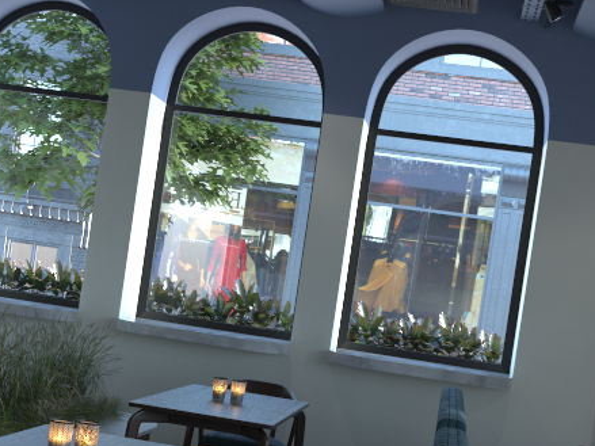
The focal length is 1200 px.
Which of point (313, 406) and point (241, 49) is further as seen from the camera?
point (241, 49)

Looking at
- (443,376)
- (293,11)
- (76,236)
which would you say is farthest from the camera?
(76,236)

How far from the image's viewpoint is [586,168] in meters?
8.50

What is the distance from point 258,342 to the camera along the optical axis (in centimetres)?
842

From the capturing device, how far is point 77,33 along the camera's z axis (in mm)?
9573

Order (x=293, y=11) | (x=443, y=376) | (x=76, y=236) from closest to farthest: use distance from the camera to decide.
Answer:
(x=443, y=376) < (x=293, y=11) < (x=76, y=236)

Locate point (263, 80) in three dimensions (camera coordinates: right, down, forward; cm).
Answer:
(-26, -109, 935)

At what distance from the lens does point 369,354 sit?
8.81 metres

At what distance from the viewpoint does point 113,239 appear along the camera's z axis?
29.2 feet

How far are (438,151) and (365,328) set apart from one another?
4.73 ft

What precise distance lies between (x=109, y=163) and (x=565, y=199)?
331cm

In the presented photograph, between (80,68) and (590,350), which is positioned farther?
(80,68)

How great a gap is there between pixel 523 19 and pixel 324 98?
1486mm

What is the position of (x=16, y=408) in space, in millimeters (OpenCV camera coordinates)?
(-1538, 1016, 6477)

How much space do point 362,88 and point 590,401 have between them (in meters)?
2.73

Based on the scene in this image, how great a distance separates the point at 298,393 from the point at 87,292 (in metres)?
1.75

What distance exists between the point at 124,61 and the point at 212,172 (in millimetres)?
1086

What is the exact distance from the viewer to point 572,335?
843 centimetres

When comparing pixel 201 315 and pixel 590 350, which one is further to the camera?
pixel 201 315

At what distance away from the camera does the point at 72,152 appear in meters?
9.51

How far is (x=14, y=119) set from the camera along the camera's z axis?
9593 millimetres

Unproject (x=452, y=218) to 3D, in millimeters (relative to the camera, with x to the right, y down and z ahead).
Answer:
(1154, -26, 9091)

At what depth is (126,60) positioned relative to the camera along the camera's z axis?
29.5 feet
